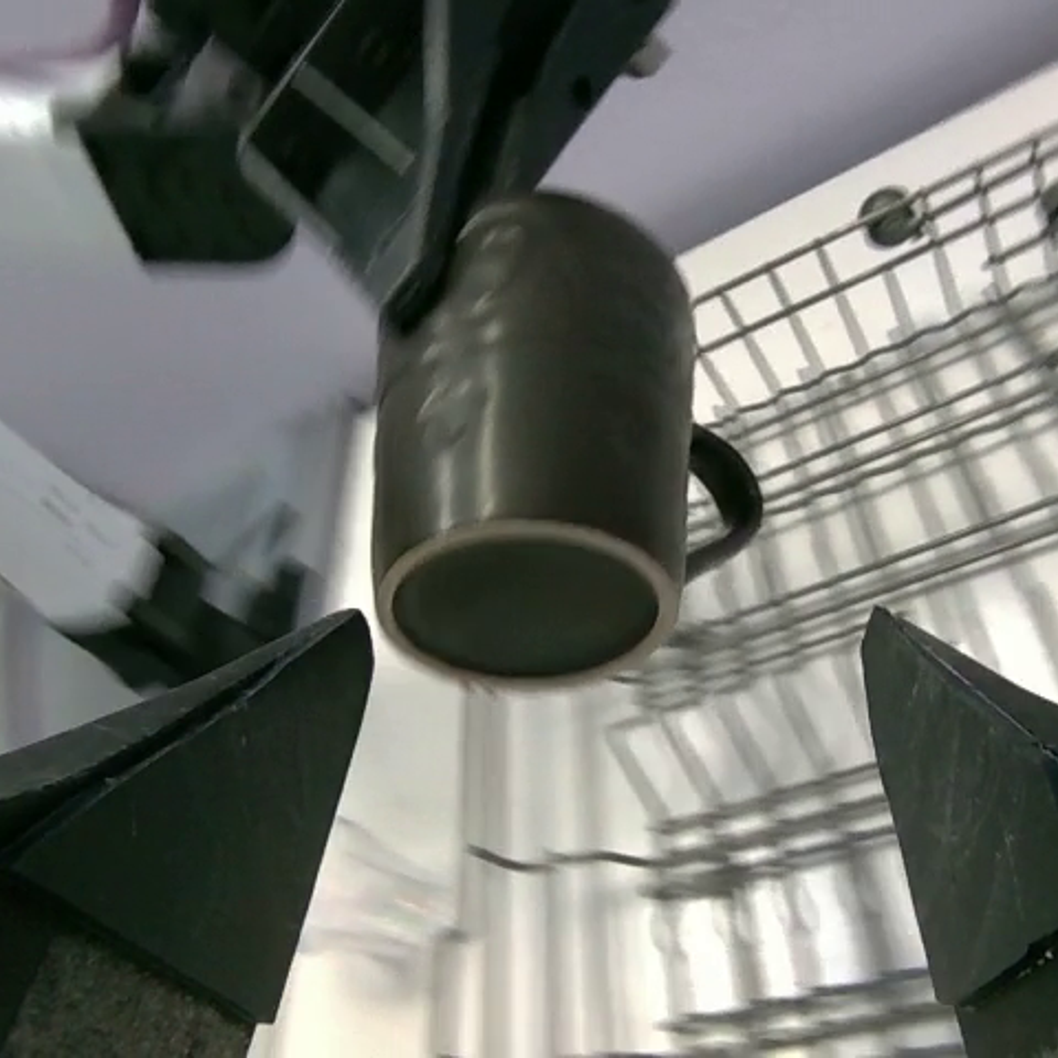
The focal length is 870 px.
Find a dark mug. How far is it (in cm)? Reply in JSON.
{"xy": [541, 446], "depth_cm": 13.3}
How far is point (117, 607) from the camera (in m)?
0.517
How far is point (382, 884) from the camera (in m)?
0.494
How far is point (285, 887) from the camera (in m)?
0.116
